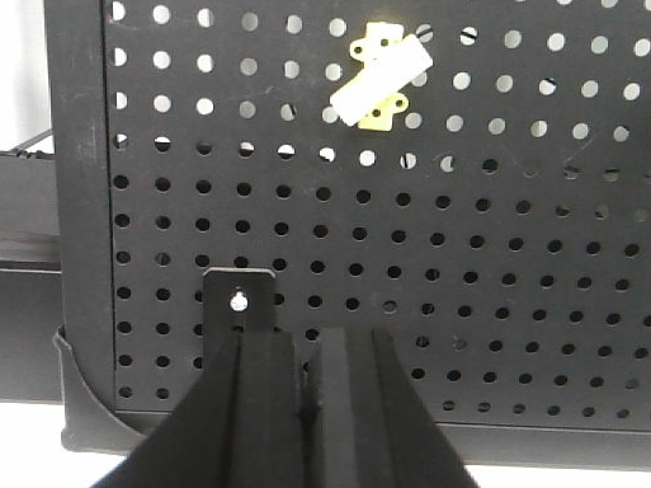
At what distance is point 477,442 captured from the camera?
29.5 centimetres

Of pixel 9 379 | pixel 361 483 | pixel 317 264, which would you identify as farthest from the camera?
pixel 9 379

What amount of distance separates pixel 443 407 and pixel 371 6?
0.178m

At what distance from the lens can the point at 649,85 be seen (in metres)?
0.237

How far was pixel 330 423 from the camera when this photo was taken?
0.279ft

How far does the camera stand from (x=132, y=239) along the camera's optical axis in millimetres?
250

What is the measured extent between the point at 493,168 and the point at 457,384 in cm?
9.8

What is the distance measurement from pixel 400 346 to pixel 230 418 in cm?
19.8

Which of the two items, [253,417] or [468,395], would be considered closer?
[253,417]

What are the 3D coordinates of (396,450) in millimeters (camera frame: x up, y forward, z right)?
(-25, 79, 9)

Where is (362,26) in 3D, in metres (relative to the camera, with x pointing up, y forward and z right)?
(0.079, 0.224, 0.013)

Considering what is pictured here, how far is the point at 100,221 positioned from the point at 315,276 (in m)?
0.089

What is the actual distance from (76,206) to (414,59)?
0.460 ft

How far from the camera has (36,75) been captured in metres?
0.917

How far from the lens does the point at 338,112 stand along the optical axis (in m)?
0.218

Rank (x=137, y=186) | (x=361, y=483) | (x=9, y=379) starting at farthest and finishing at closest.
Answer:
(x=9, y=379), (x=137, y=186), (x=361, y=483)

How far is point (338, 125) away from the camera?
9.34 inches

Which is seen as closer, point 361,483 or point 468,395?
point 361,483

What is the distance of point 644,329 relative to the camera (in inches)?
10.87

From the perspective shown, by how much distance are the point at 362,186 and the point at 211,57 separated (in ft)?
0.247

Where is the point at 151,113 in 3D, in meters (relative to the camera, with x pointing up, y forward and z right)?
(0.049, 0.232, -0.065)

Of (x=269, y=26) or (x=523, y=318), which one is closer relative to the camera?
(x=269, y=26)

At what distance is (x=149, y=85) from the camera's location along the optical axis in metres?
0.228
